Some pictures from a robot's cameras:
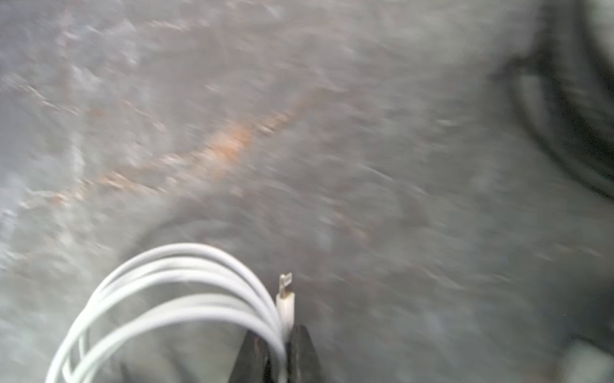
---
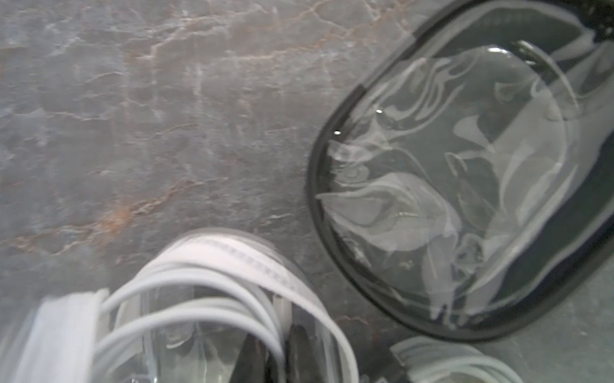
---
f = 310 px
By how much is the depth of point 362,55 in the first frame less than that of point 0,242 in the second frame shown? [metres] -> 0.025 m
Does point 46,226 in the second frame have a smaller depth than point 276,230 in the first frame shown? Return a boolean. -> False
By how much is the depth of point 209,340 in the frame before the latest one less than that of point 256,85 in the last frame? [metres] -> 0.030 m
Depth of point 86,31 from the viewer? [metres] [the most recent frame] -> Around 0.137 m
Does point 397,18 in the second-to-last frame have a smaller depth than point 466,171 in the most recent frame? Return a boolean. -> True
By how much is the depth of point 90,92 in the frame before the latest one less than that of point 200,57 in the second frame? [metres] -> 0.022 m
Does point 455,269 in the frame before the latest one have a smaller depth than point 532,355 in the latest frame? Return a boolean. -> True
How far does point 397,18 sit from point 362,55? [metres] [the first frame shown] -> Around 0.016 m
